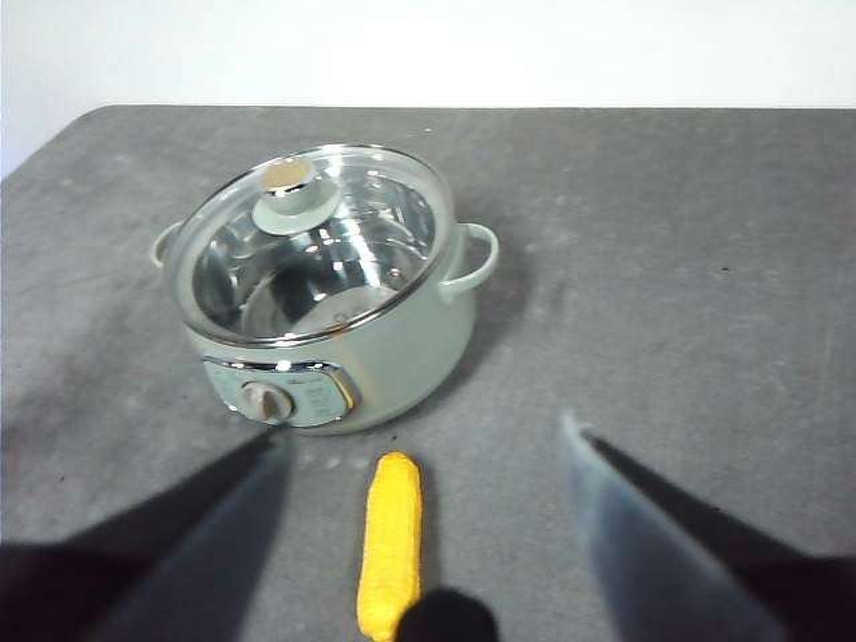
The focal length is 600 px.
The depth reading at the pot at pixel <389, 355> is 17.4 inches.
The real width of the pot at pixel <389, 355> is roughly 8.9 inches.
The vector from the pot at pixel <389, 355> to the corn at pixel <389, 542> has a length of 5.1 inches.
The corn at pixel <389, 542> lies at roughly 16.1 inches from the camera.
